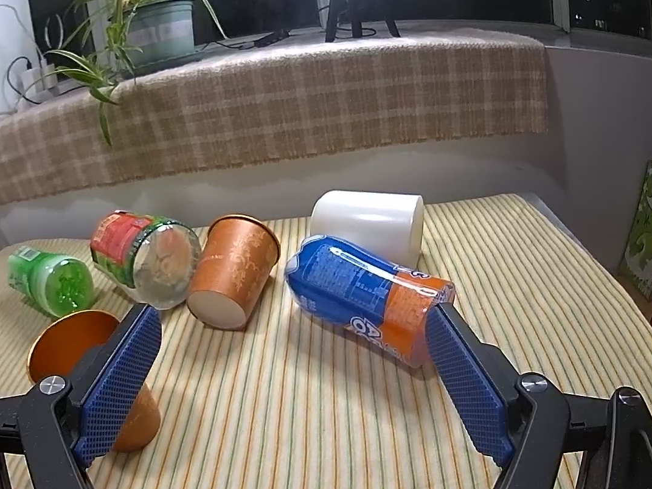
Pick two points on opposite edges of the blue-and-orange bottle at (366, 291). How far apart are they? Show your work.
Actual size ≈ 5.5 cm
Endpoints: (350, 331), (380, 258)
Size in the image = √((380 − 350)² + (331 − 258)²) = 79 px
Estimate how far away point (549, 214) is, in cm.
36.7
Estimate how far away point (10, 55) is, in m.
0.58
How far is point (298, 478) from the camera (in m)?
0.17
